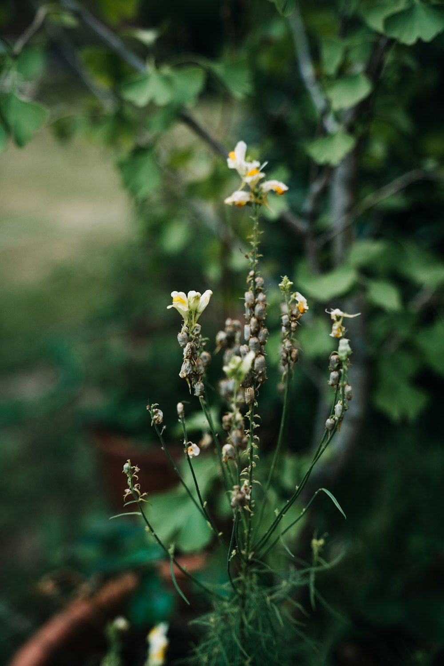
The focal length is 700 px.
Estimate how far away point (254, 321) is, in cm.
56.2
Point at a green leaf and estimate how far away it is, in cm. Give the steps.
Position in the image: (328, 284)
Opposite edges: (301, 289), (357, 277)
Size in the image = sqrt((357 - 301)^2 + (289 - 277)^2) = 57 px
Actual size: about 6.9 cm
Distance = focal length * actual size / size in the image = 700 * 6.9 / 57 = 84.7 cm
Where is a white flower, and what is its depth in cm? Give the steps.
Position in the image: (190, 304)
Opposite edges: (167, 306), (209, 301)
Size in the image = sqrt((209 - 167)^2 + (306 - 301)^2) = 42 px
Actual size: about 3.4 cm
Distance = focal length * actual size / size in the image = 700 * 3.4 / 42 = 56.7 cm
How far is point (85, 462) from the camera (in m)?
1.770
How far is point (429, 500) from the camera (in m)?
1.181
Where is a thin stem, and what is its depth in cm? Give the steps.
Position in the image: (196, 486)
Opposite edges: (179, 417), (221, 544)
Size in the image = sqrt((221 - 179)^2 + (544 - 417)^2) = 134 px
Actual size: about 12.2 cm
Distance = focal length * actual size / size in the image = 700 * 12.2 / 134 = 63.7 cm
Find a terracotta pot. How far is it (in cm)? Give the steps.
Position in the image: (138, 456)
Opposite edges: (100, 457), (176, 476)
Size in the image = sqrt((176 - 100)^2 + (476 - 457)^2) = 78 px
Actual size: about 15.1 cm
Distance = focal length * actual size / size in the image = 700 * 15.1 / 78 = 135.5 cm
